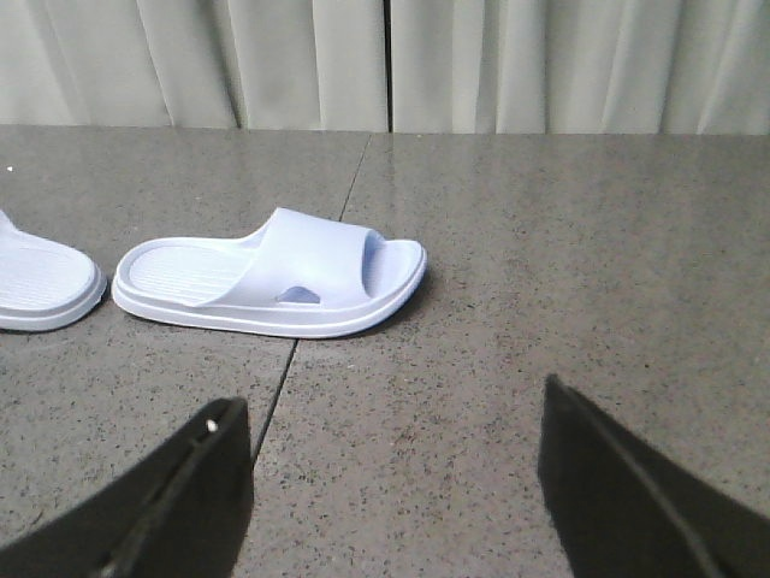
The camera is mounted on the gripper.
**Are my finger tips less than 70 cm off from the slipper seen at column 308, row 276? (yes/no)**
Yes.

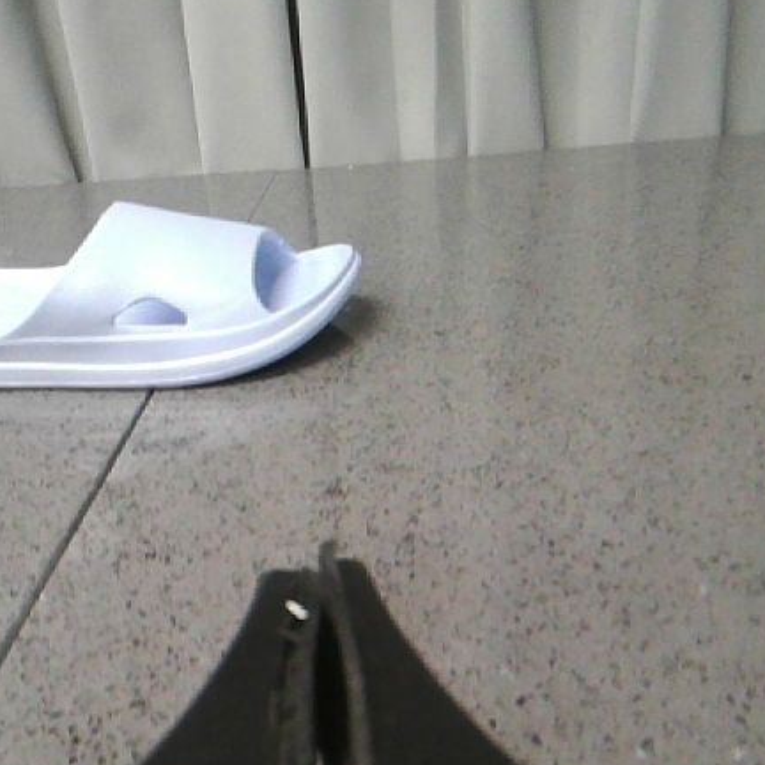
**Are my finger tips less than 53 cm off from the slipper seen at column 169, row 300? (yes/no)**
Yes.

